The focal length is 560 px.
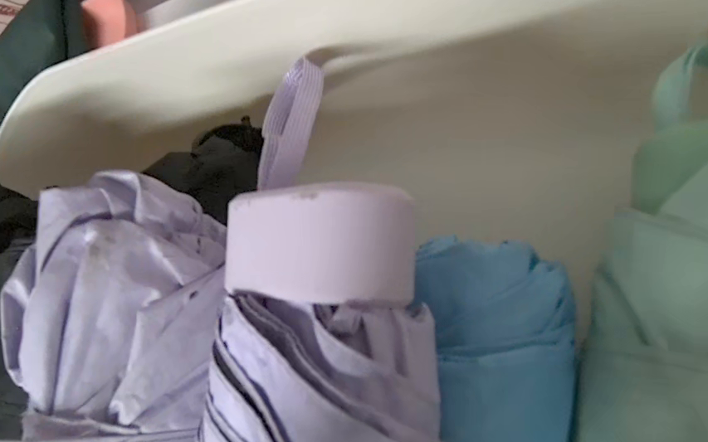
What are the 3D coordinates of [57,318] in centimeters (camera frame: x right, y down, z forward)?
(-7.5, 2.3, 13.5)

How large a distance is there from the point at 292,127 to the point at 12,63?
0.35 meters

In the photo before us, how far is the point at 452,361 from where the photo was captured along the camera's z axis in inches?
4.79

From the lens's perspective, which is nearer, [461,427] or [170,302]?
[461,427]

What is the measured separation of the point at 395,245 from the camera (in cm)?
11.5

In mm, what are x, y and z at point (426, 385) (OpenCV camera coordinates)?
(14, 29, 105)

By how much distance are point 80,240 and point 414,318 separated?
0.284ft

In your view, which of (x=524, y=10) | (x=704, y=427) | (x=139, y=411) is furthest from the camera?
(x=524, y=10)

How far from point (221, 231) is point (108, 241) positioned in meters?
0.03

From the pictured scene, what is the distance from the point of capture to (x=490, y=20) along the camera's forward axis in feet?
0.53

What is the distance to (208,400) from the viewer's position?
12.3 cm

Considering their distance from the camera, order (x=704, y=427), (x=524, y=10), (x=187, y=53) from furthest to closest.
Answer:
1. (x=187, y=53)
2. (x=524, y=10)
3. (x=704, y=427)

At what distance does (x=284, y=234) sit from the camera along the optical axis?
11.9 cm

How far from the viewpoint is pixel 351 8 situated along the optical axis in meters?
0.17

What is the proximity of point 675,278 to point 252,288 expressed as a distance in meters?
0.09

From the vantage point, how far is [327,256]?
0.11m

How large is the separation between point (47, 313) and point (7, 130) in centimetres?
15.5

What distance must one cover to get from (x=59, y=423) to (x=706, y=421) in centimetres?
14.4

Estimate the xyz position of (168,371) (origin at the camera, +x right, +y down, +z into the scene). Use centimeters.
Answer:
(-4.8, 3.6, 13.7)

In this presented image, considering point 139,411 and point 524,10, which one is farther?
point 524,10

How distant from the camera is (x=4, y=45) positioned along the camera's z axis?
409 mm

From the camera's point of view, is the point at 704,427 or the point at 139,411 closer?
the point at 704,427

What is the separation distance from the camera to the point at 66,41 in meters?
0.37
